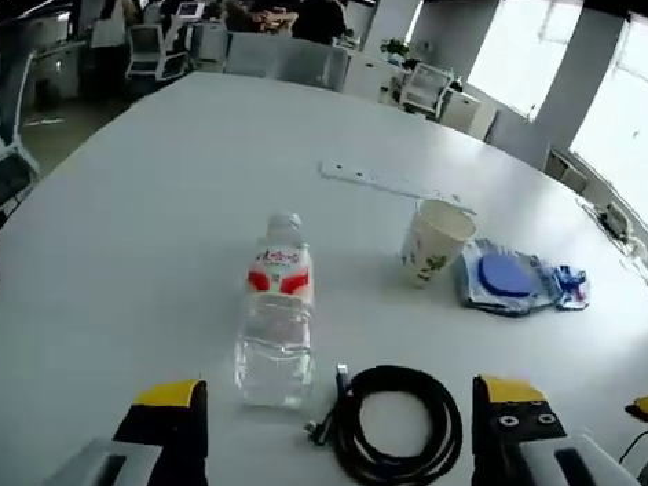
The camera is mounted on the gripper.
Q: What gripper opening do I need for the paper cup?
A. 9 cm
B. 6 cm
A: B
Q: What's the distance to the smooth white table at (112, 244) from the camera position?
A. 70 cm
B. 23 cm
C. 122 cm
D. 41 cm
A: B
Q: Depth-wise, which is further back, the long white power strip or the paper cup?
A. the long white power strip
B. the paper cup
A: A
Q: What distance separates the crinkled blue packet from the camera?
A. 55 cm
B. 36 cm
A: B
